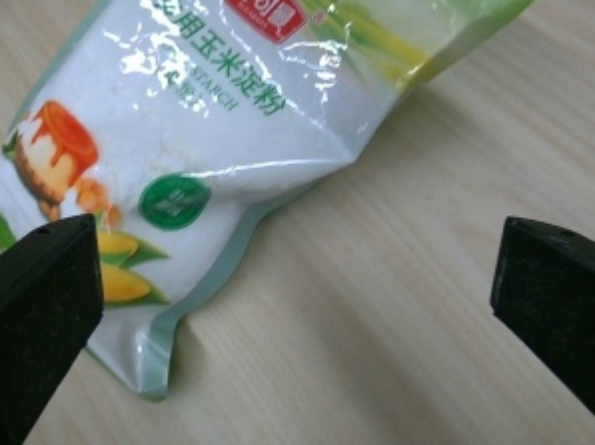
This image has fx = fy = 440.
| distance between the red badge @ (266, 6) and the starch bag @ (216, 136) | 54 millimetres |
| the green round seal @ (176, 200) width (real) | 23 millimetres |
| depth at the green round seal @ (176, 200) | 157 millimetres |
